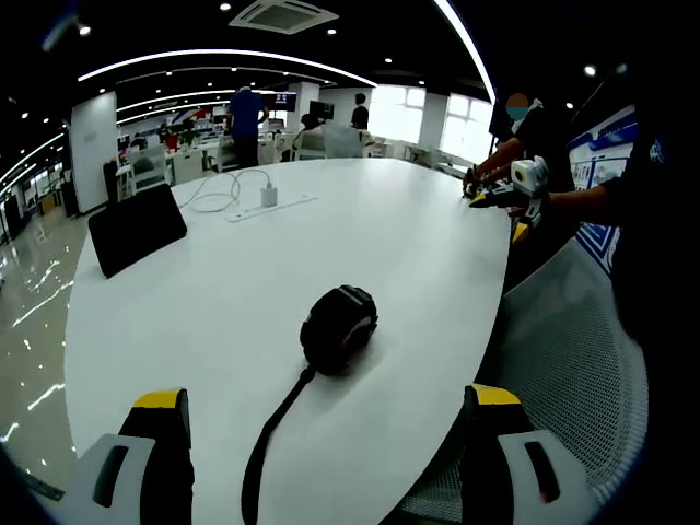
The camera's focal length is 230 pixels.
Not the pixel distance, the real one: how far is the spot at pixel x=330, y=206 from the spot at pixel x=197, y=137?
A. 729.3 cm B. 361.3 cm
B
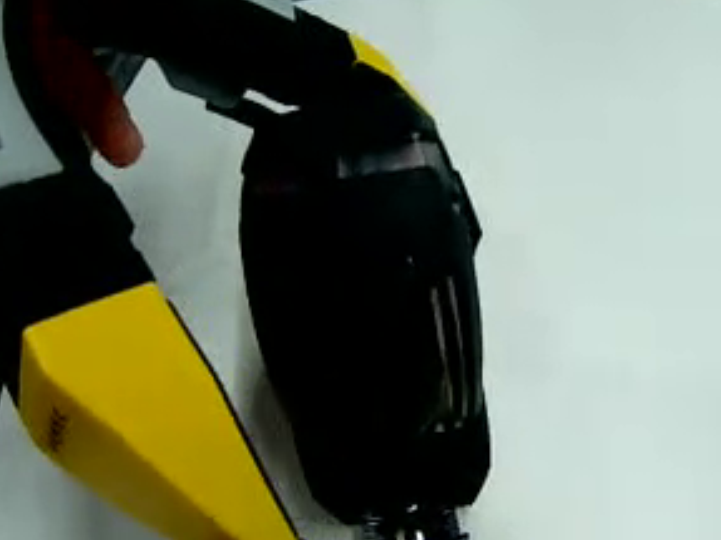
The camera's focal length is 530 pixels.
Not the pixel distance, the real one: how far is the spot at pixel x=455, y=134 from the spot at pixel x=556, y=310?
A. 16.3 cm B. 11.0 cm
B
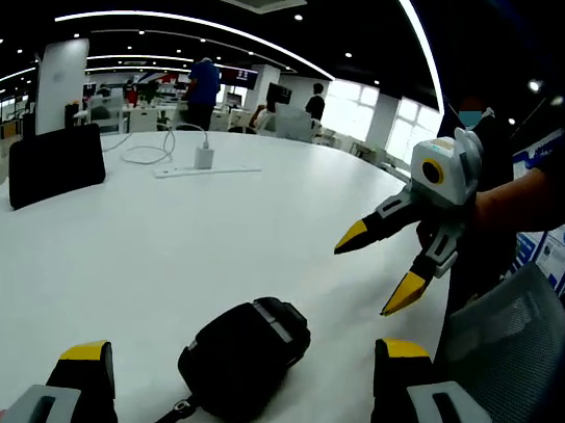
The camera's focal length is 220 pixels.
Not the pixel distance, the real one: how far is the spot at pixel x=122, y=132 from the spot at pixel x=127, y=292?
A. 612.6 cm B. 309.2 cm
B
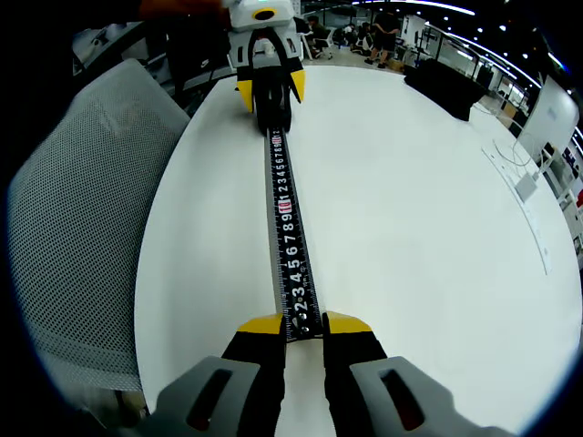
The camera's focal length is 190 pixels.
Not the pixel distance, the real one: how far is the spot at pixel x=192, y=102 from the spot at pixel x=421, y=132?
A. 149.9 cm B. 43.0 cm C. 80.3 cm
A
